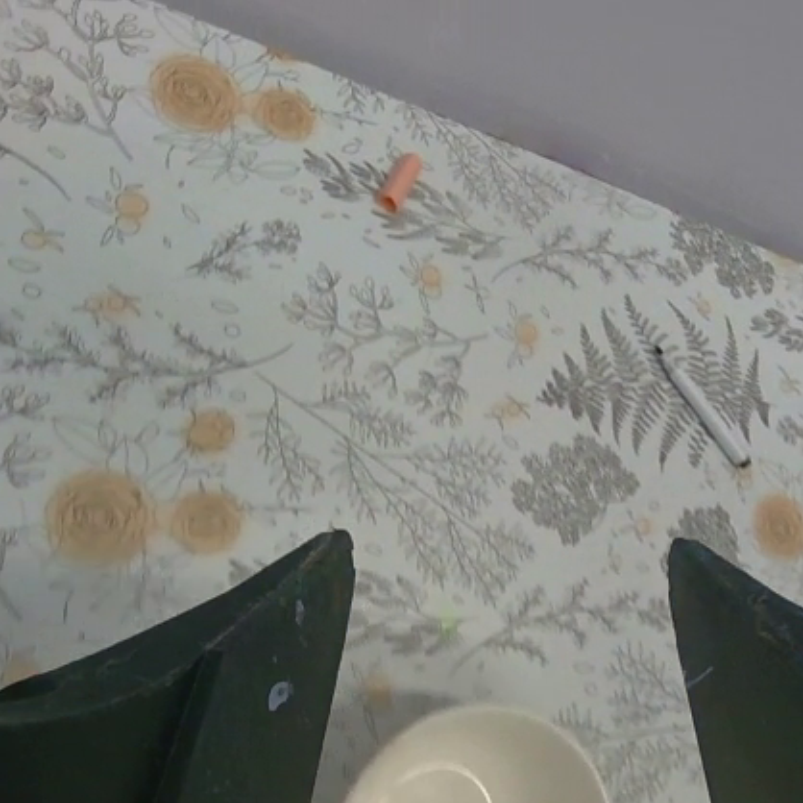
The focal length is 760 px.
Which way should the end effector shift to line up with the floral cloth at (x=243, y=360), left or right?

Left

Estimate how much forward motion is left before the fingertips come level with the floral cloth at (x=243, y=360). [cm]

Approximately 17.0 cm

